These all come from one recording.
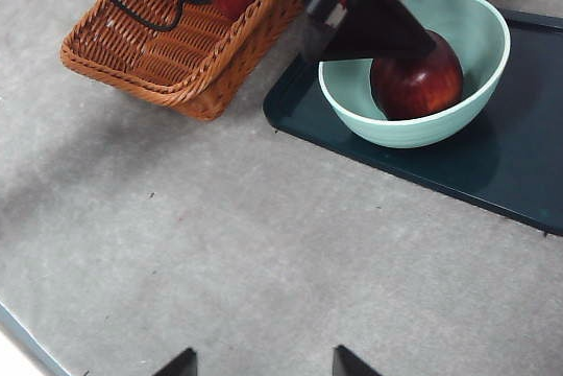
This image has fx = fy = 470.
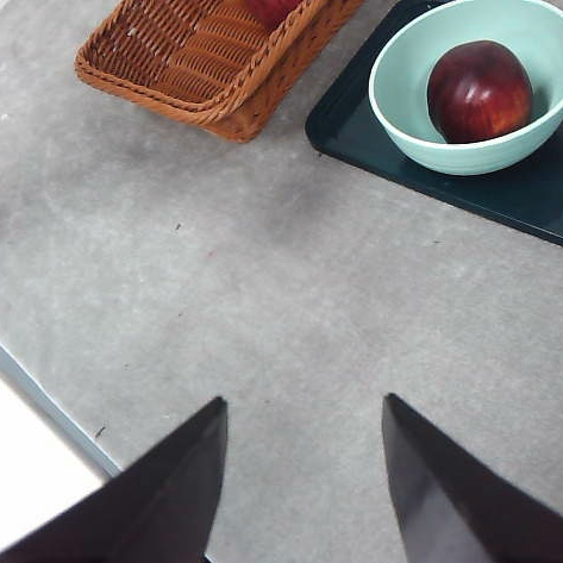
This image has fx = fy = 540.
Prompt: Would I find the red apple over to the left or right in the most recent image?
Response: Right

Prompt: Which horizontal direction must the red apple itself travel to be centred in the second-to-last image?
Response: Left

